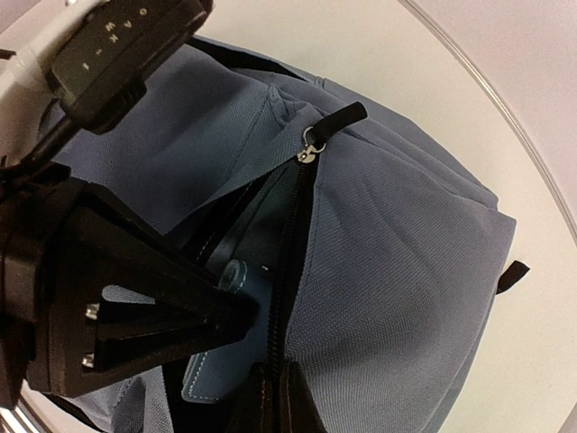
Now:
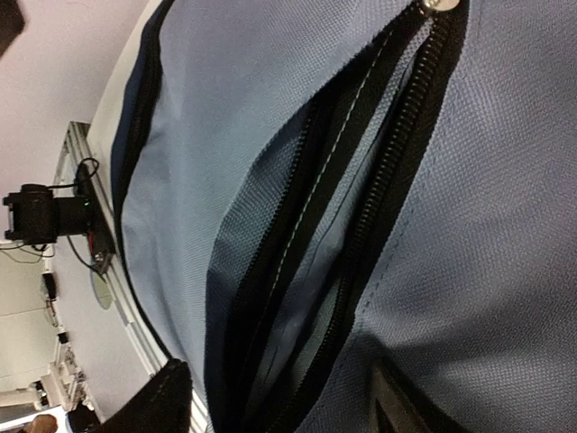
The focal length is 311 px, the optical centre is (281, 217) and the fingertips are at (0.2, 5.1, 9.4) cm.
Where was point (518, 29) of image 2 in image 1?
[349, 167]
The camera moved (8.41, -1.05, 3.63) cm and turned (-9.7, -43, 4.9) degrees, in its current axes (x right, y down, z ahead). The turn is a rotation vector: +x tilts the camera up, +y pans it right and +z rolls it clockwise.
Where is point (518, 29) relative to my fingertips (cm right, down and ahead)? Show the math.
In image 1: (349, 167)
Lens distortion: too large to triangulate
Depth by eye: about 6.3 cm
Right of the camera: about 7.2 cm
Down from the camera: about -5.7 cm
From the fingertips = (right, down, depth) - fingertips = (7.2, -5.7, 6.3) - (0.2, 5.1, 9.4) = (7.0, -10.8, -3.1) cm
If I closed now, would that point be between the fingertips? no
